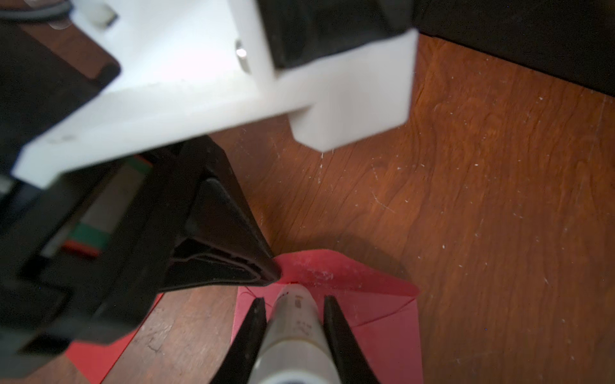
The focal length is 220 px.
Prompt: Guess how far the white glue stick seen at (296, 321) is from the lens. I need it in centimeters.
Response: About 7.0 cm.

Prompt: From the camera, how far is the spot at (525, 353) (centimeters)?
Response: About 12.3 cm.

Prompt: depth from camera for the spot at (524, 15)
I need it in centimeters.
Response: About 14.9 cm.

Prompt: For the spot at (397, 352) and the spot at (467, 196), whose distance to the camera is larger?
Response: The spot at (467, 196).

Prompt: Give the depth of the spot at (349, 253) relative to the camera. I need it in centimeters.
Response: About 14.0 cm.

Prompt: Tell me how far it is between the spot at (349, 253) and the white glue stick seen at (296, 321). I need it in centimeters.
Response: About 7.7 cm.

